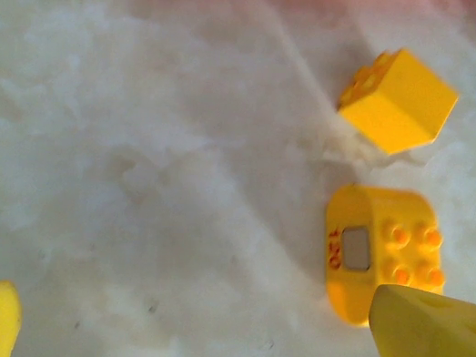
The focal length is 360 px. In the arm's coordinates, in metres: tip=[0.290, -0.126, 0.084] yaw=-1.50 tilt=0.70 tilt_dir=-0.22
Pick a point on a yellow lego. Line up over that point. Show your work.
Yellow lego: at (400, 104)
Spot straight below the gripper: (157, 277)
Offset right in the image ~ 0.109 m
Offset up in the image ~ 0.080 m
Image right, in the arm's axes = (cos(yaw), sin(yaw)) = (cos(-1.50), sin(-1.50)) = (0.071, -0.997)
Image up, in the arm's axes = (-sin(yaw), cos(yaw)) = (0.997, 0.071)
Move = offset right * image right + offset up * image up = 0.109 * (0.071, -0.997) + 0.080 * (0.997, 0.071) = (0.087, -0.103) m
New position = tip + move = (0.290, -0.126) + (0.087, -0.103) = (0.377, -0.229) m
Length of the move = sqrt(0.087**2 + (-0.103)**2) = 0.135 m
Lined up already (within 0.02 m)? 0.135 >= 0.02, so no
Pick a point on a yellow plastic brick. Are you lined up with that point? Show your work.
Yellow plastic brick: at (383, 236)
Spot straight below the gripper: (157, 277)
Offset right in the image ~ 0.087 m
Offset up in the image ~ 0.018 m
Image right, in the arm's axes = (cos(yaw), sin(yaw)) = (cos(-1.50), sin(-1.50)) = (0.071, -0.997)
Image up, in the arm's axes = (-sin(yaw), cos(yaw)) = (0.997, 0.071)
Move = offset right * image right + offset up * image up = 0.087 * (0.071, -0.997) + 0.018 * (0.997, 0.071) = (0.024, -0.085) m
New position = tip + move = (0.290, -0.126) + (0.024, -0.085) = (0.314, -0.211) m
Length of the move = sqrt(0.024**2 + (-0.085)**2) = 0.088 m
Lined up (within 0.02 m)? 0.088 >= 0.02, so no
